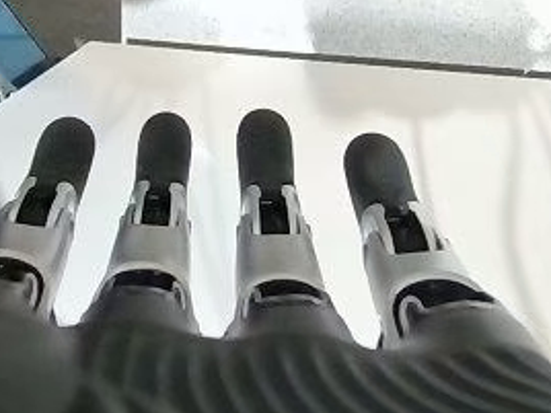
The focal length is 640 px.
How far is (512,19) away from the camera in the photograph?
0.574 metres

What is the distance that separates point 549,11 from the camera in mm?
567

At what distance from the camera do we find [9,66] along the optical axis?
425 millimetres

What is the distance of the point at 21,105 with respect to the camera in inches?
16.38

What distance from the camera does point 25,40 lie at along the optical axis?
0.436m

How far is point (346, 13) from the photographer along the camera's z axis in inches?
22.99

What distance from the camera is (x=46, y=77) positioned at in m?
0.463

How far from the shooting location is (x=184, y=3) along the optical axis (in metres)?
0.594
